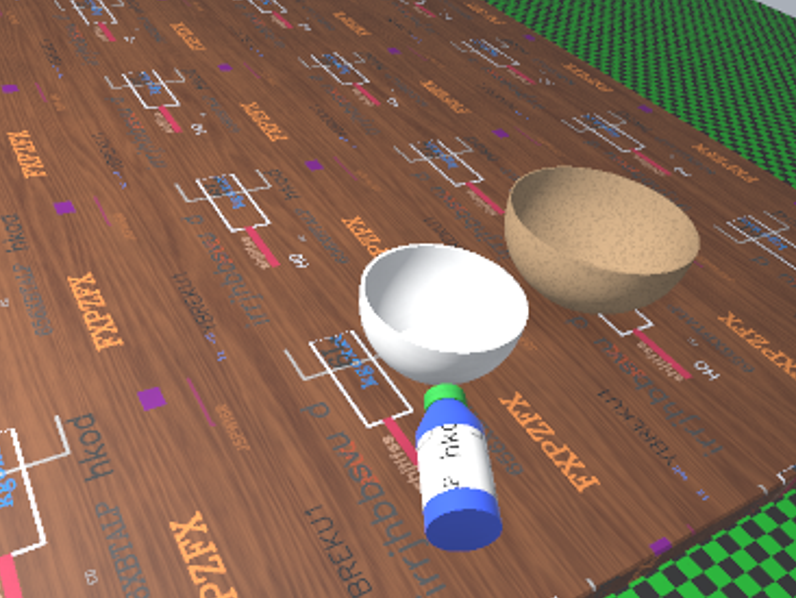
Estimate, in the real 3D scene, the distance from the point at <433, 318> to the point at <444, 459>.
181 millimetres

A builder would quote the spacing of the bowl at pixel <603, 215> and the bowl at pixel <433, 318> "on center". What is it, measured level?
179 millimetres

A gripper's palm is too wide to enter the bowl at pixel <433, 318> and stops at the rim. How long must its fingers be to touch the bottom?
62 millimetres

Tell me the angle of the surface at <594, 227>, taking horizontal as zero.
53 deg

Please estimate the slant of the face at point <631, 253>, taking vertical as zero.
42 deg

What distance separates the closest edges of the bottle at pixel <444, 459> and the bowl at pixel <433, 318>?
8 millimetres

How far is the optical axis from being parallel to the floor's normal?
51 deg

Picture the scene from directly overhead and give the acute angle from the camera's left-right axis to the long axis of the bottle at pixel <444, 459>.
86 deg

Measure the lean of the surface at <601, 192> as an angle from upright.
8 deg

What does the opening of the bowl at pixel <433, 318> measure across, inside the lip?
121 millimetres

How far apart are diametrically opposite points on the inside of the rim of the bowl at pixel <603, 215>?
161 millimetres

